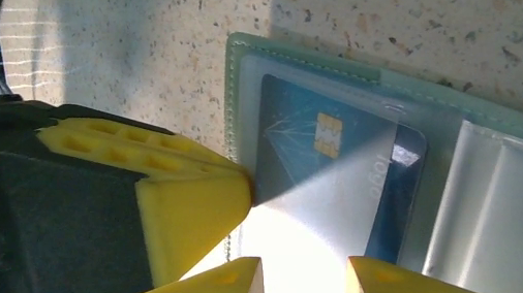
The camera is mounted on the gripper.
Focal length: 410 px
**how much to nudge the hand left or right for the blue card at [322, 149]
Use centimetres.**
Just about 0.5 cm to the right.

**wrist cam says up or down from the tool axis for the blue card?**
Looks like up.

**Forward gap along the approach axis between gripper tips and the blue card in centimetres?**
2.7 cm from the fingertips.

